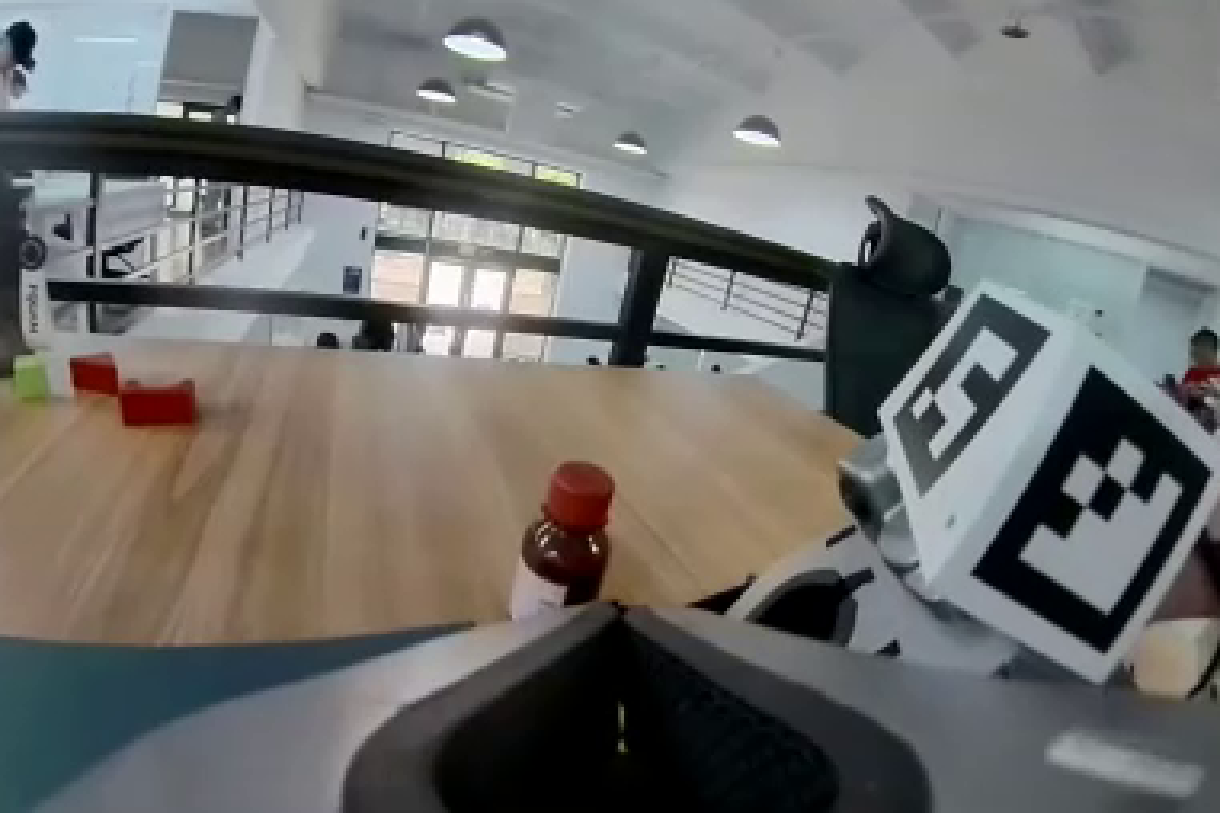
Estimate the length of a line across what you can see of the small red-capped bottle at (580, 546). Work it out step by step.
True size ≈ 4.2 cm
Opposite edges: (526, 535), (611, 553)
Size in the image = √((611 − 526)² + (553 − 535)²) = 87 px
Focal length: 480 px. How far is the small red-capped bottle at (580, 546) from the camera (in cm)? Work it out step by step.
Depth = focal length × true size ÷ size in the image = 480 × 4.2 ÷ 87 = 23.2 cm
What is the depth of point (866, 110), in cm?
461.5
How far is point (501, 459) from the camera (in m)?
0.42
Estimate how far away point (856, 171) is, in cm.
479.3
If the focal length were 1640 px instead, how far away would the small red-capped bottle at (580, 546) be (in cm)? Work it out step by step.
Depth = focal length × true size ÷ size in the image = 1640 × 4.2 ÷ 87 = 79.2 cm
